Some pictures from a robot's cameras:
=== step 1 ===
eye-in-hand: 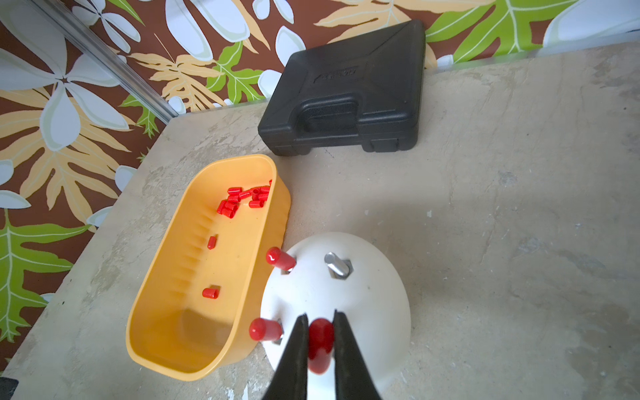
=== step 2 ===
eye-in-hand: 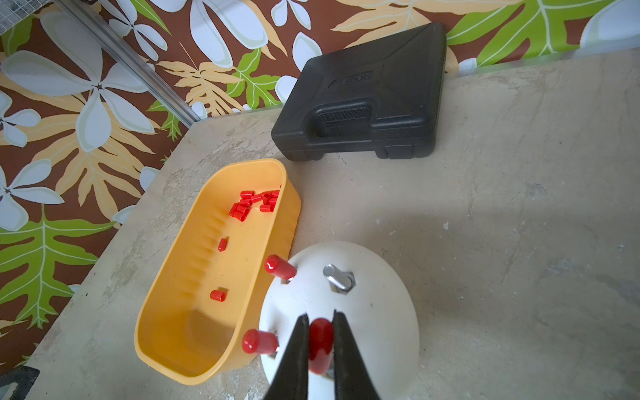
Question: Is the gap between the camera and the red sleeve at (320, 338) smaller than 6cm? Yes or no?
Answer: no

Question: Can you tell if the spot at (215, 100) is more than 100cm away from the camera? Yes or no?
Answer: no

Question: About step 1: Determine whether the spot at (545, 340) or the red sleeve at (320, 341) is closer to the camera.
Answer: the red sleeve at (320, 341)

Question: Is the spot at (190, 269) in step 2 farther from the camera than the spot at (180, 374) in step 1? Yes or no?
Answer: yes

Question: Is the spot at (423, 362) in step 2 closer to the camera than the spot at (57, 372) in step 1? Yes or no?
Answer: yes

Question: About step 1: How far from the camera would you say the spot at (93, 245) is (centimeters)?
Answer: approx. 49.7cm

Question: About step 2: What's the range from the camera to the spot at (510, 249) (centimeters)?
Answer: approx. 20.4cm

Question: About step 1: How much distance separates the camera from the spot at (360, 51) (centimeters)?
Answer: approx. 33.9cm

